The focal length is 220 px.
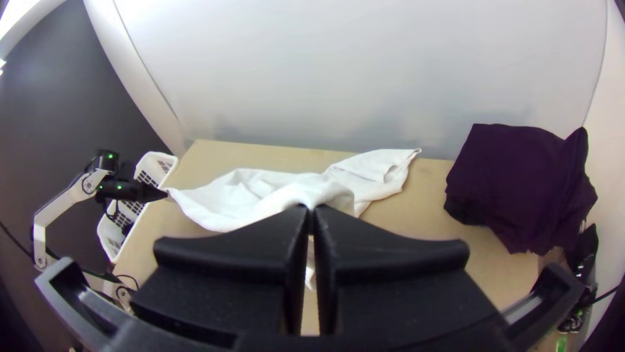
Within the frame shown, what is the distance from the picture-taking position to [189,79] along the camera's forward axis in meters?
0.841

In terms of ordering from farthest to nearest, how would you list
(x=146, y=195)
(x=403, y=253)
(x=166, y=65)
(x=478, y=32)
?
(x=166, y=65)
(x=146, y=195)
(x=478, y=32)
(x=403, y=253)

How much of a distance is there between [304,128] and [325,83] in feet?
0.730

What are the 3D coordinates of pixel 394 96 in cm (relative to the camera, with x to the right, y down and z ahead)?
(22.3, -14.5, 57.6)

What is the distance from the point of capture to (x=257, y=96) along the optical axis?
773mm

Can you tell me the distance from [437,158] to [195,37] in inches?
37.19

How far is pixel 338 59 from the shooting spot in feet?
1.832

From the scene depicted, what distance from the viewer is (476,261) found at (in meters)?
0.318

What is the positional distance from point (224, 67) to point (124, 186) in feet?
1.722

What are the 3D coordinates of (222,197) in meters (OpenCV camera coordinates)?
(-0.255, 0.136, 0.583)

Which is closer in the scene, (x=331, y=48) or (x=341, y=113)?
(x=331, y=48)

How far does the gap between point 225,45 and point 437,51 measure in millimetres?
632

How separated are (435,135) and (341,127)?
30.6 centimetres

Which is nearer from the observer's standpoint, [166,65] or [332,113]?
[332,113]

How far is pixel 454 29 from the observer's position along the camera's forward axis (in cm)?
37.6

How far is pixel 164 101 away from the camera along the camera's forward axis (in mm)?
1070

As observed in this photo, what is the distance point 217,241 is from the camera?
1.88 inches

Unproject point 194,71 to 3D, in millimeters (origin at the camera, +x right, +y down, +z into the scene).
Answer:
(-487, -322, 791)

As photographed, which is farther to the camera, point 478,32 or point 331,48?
point 331,48

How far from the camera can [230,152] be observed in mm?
770

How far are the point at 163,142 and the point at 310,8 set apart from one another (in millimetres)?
1710

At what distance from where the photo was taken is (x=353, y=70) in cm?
56.6

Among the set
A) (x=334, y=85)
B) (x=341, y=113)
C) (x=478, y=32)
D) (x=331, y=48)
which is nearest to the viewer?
(x=478, y=32)
